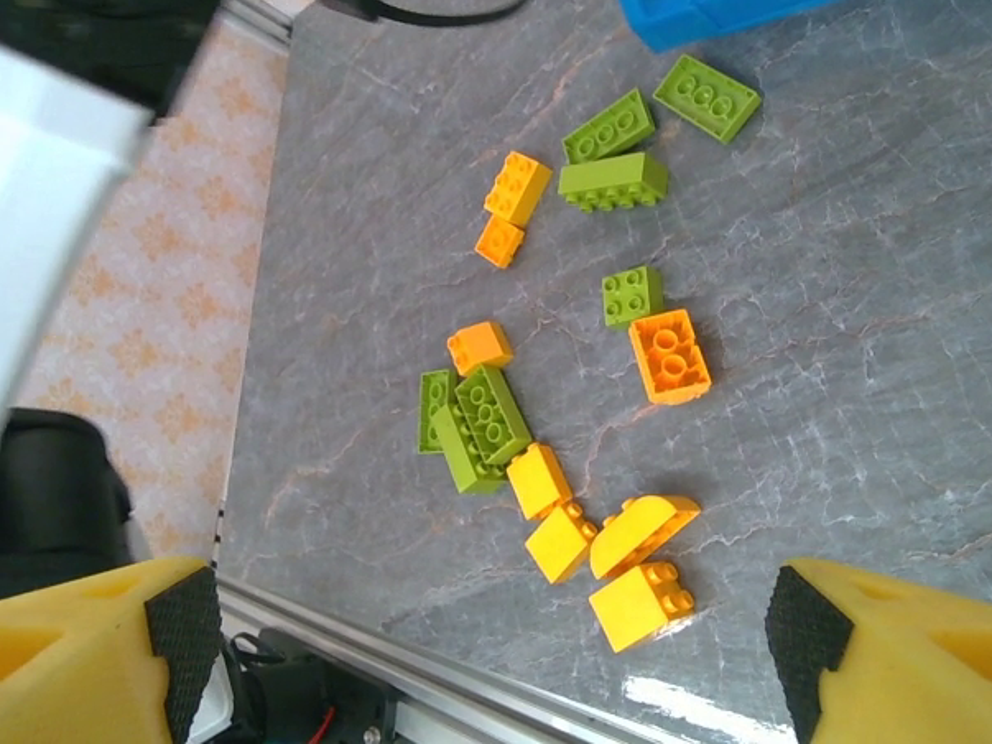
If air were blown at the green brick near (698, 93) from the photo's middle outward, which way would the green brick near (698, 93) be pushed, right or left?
right
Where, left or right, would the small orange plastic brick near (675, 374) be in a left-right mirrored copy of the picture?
left
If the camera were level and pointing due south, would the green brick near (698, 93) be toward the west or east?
west
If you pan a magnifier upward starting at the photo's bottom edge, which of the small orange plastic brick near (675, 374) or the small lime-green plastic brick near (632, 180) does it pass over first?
the small orange plastic brick
